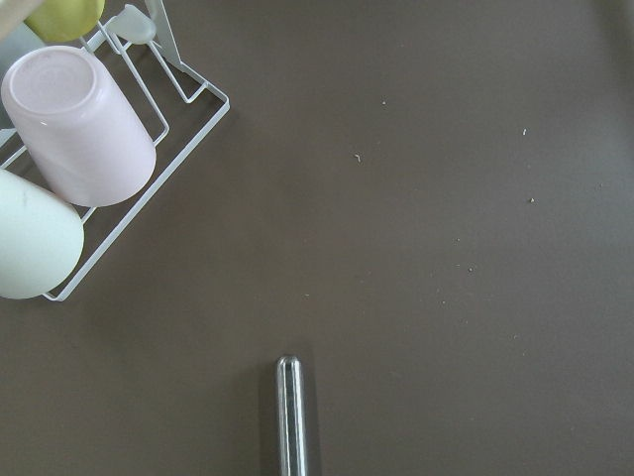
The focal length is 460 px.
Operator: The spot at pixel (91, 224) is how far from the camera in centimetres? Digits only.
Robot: 39.5
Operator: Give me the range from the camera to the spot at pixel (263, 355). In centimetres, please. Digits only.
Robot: 39.6
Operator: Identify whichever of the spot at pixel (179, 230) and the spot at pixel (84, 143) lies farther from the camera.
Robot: spot at pixel (179, 230)
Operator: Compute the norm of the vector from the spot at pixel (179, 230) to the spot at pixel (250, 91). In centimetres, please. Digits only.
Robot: 14.7
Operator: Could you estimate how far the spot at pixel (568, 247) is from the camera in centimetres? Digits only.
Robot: 45.1
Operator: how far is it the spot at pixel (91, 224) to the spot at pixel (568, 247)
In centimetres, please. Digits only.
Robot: 44.3
